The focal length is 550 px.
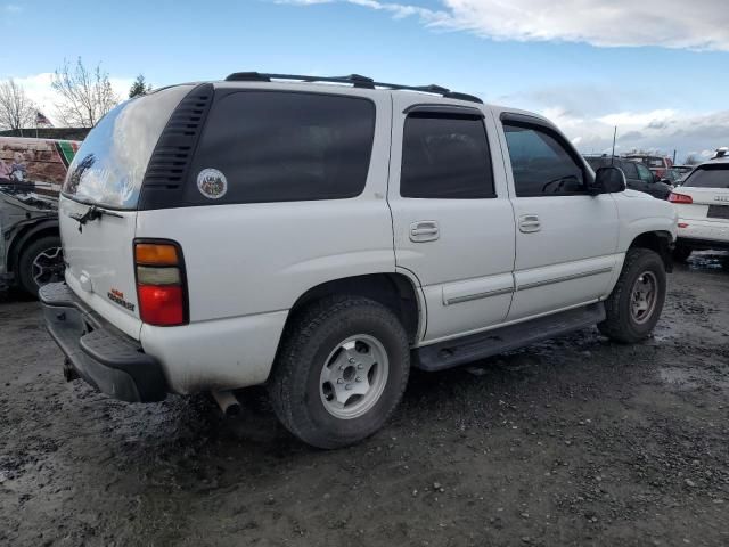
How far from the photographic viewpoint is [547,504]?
2602 millimetres

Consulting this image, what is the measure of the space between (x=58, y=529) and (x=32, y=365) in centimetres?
239

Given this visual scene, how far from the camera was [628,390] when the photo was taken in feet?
12.9

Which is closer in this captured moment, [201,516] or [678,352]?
[201,516]

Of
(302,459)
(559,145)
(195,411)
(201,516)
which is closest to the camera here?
(201,516)

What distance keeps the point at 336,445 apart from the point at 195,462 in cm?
76

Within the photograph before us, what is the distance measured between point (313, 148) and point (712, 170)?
7.93m

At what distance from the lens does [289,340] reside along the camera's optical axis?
280 centimetres

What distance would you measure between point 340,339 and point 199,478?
1.00m

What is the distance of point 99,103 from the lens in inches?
1286

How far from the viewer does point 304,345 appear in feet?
9.06

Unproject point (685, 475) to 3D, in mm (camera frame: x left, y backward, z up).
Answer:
(-1662, -2854, -1048)

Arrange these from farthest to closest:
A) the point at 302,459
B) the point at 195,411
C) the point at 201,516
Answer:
1. the point at 195,411
2. the point at 302,459
3. the point at 201,516

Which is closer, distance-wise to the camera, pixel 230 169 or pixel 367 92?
pixel 230 169

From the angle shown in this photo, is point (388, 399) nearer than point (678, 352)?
Yes

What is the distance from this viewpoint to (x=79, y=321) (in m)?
3.13

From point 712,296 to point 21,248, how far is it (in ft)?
27.1

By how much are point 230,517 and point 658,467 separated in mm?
2212

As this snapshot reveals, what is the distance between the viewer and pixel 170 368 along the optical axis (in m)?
2.43

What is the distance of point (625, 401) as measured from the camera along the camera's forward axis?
3729 millimetres

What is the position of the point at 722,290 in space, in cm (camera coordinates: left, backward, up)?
(-474, -728, -22)

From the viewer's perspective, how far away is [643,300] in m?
4.95

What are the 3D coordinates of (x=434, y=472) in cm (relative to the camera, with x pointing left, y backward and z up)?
(-36, -286, -103)
